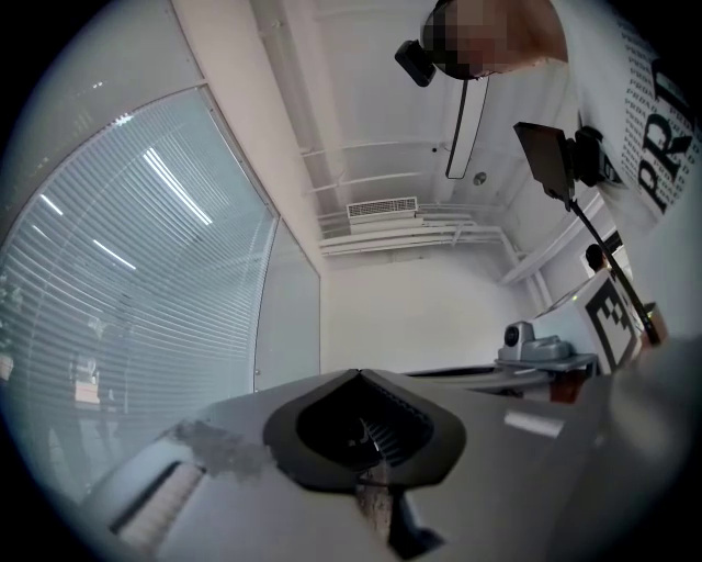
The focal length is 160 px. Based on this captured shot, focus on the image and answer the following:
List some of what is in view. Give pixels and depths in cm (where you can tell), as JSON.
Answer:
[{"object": "white wall", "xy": [417, 319], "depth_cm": 222.2}, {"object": "blinds", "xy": [120, 287]}]

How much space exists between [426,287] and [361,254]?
1213 mm

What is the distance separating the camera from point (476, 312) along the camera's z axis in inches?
84.61

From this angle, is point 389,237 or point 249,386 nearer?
point 249,386

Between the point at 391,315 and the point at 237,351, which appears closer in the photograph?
the point at 237,351

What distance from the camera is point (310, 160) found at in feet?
6.256

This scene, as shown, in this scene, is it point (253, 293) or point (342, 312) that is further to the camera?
point (342, 312)

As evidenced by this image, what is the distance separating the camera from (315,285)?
2.135 metres

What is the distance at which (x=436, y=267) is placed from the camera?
8.453 feet

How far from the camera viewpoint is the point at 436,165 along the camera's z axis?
75.24 inches

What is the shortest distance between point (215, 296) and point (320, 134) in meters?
2.041

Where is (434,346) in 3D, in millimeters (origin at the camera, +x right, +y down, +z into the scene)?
(1097, 858, 2033)

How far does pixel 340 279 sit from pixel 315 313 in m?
0.841

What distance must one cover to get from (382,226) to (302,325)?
166.7 cm

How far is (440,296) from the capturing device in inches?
91.83

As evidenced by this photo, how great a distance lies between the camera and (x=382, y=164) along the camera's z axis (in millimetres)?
1942

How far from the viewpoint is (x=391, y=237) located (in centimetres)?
241.0

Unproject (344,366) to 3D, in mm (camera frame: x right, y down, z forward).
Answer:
(-118, 1091, 2035)
